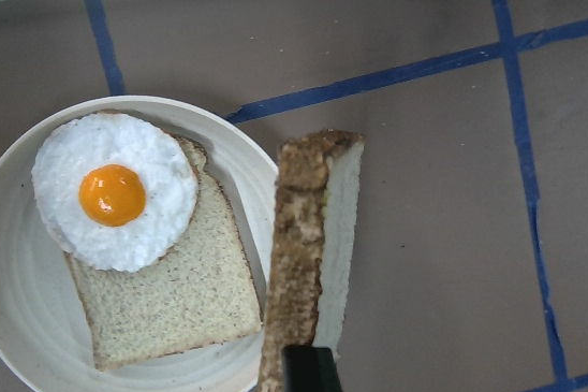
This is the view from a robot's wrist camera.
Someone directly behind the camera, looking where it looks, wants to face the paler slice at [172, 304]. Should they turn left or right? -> left
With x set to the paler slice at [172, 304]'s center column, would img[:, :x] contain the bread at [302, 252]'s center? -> no
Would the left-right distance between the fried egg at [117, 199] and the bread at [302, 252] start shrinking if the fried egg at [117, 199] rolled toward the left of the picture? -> no
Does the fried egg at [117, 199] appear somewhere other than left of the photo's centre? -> no
